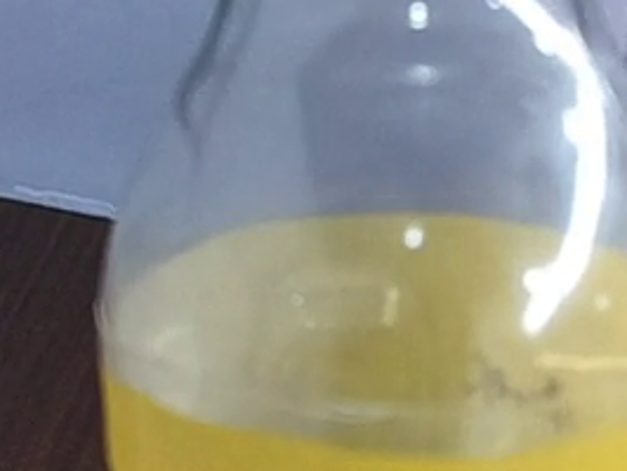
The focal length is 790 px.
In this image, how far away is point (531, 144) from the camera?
5.6cm

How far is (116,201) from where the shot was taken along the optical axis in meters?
0.760

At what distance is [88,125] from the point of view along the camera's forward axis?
742mm

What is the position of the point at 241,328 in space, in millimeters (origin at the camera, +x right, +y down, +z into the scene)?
(-5, 7, 57)

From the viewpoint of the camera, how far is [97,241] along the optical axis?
0.690 metres

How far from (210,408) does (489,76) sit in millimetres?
32

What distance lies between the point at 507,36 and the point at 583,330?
23 mm

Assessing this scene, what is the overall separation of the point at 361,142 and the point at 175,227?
0.64 inches

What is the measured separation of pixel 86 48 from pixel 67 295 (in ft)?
0.772

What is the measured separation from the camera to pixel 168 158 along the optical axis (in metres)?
0.065

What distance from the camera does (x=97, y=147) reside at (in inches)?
29.63

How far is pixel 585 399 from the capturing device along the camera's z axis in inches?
2.11

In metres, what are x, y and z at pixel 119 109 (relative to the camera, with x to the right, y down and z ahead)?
(-0.185, -0.118, 0.730)

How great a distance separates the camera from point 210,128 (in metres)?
0.062

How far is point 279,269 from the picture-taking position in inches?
2.23

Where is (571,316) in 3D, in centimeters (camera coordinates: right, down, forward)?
(1.8, 0.6, 5.4)

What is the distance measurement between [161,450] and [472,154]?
3.3 centimetres
